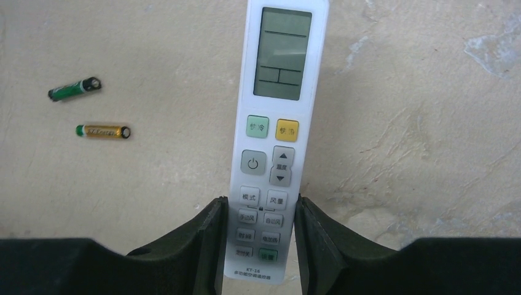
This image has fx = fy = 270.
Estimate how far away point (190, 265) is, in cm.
6.4
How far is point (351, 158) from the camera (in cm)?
18.6
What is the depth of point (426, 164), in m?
0.18
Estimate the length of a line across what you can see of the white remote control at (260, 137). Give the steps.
True size ≈ 3.3 cm
Edges: (235, 134), (306, 143)
Apparent size = sqrt((306 - 235)^2 + (143 - 134)^2) = 72 px
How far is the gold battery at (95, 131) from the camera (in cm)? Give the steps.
True size ≈ 4.4 cm
Edges: (76, 131), (130, 132)
Apparent size = sqrt((130 - 76)^2 + (132 - 131)^2) = 54 px
Depth = focal length * true size / apparent size = 270 * 4.4 / 54 = 22.0 cm
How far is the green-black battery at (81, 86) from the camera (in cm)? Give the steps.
True size ≈ 4.3 cm
Edges: (49, 96), (100, 81)
Apparent size = sqrt((100 - 49)^2 + (96 - 81)^2) = 53 px
Depth = focal length * true size / apparent size = 270 * 4.3 / 53 = 21.9 cm
